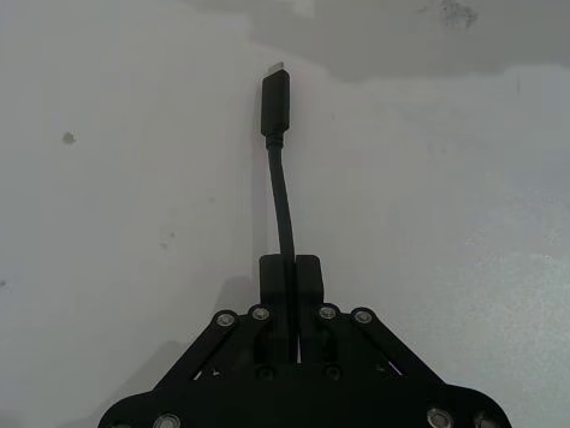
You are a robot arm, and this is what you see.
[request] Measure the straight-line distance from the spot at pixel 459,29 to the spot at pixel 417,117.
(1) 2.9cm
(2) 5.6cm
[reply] (2)
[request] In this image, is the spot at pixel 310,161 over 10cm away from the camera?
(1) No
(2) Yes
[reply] (2)
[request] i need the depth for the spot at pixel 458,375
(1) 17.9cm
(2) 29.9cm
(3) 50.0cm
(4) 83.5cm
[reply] (1)
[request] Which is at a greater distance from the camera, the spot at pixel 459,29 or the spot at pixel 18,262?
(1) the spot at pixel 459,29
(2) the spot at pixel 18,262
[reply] (1)
